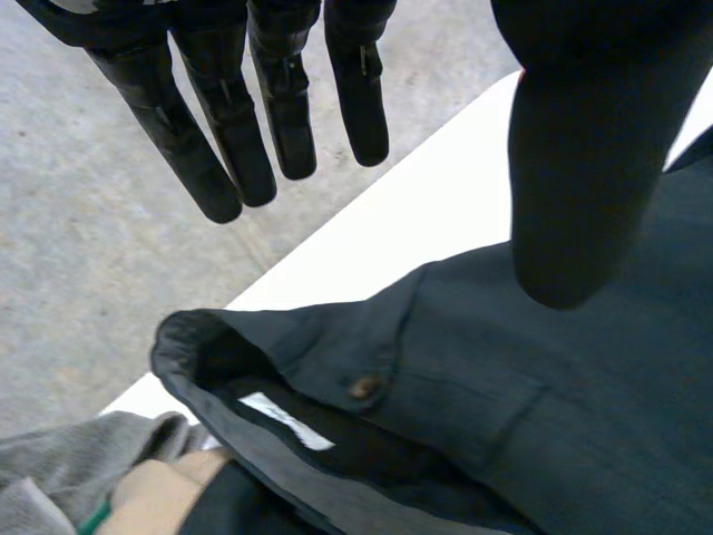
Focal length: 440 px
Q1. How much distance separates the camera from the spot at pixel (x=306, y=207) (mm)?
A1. 701 mm.

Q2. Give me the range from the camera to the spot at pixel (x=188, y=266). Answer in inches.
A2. 24.2 in.

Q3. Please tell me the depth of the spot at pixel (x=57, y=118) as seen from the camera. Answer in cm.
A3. 51.1 cm.

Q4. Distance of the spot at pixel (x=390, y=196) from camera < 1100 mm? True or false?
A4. True.

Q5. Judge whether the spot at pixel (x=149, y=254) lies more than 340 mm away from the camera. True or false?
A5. True.

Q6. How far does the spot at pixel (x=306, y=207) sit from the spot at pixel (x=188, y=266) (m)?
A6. 0.203 m.

